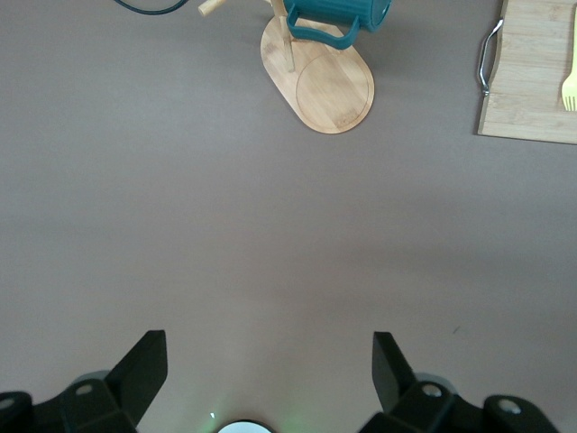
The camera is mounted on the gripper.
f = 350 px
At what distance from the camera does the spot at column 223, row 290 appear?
66.8cm
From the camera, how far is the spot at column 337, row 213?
62.9cm
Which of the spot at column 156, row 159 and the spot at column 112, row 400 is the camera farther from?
The spot at column 156, row 159
